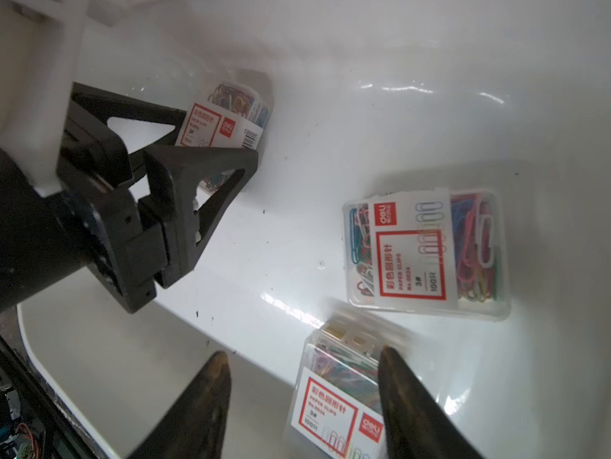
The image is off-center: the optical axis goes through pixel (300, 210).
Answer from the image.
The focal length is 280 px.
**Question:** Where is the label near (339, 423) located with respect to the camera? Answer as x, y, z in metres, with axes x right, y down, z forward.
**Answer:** (0.018, 0.102, 0.142)

